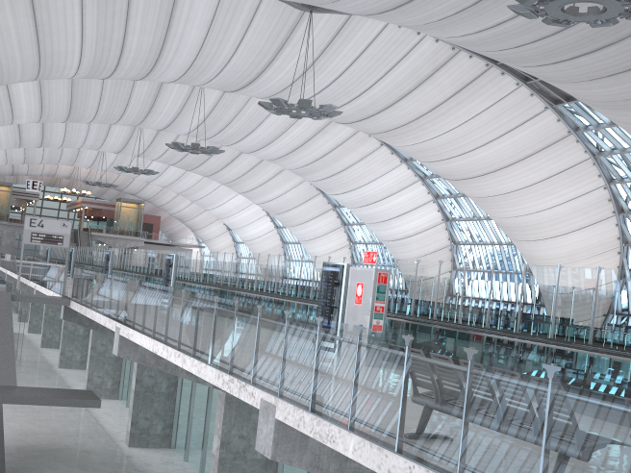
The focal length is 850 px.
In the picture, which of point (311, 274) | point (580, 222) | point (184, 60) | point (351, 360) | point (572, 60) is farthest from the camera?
point (580, 222)

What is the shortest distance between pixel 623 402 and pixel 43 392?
59.8 feet

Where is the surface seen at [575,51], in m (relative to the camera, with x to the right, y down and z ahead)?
(9.99, -7.11, 33.91)

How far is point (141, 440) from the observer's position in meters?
29.6

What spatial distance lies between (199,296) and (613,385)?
9230mm

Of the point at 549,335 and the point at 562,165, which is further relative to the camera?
the point at 562,165

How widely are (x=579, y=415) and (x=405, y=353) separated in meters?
2.27

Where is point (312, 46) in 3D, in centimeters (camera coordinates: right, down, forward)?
(-20, -961, 4377)

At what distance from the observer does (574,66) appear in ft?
116

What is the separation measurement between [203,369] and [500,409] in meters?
7.58

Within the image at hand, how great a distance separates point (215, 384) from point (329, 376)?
12.9 feet

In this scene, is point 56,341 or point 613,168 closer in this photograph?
point 613,168

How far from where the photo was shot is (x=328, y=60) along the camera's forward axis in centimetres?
4485

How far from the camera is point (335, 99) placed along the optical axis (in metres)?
48.8

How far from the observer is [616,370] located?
11.8m

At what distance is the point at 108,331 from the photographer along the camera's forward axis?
29193mm

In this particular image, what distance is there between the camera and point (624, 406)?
5270 mm

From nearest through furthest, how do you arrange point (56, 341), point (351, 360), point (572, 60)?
point (351, 360) < point (572, 60) < point (56, 341)

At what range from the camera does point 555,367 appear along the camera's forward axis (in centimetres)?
587

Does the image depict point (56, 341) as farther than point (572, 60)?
Yes

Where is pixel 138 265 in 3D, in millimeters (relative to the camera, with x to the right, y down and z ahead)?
(-9995, 1648, 47494)

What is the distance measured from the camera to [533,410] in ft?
19.8

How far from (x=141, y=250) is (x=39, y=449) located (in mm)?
20855
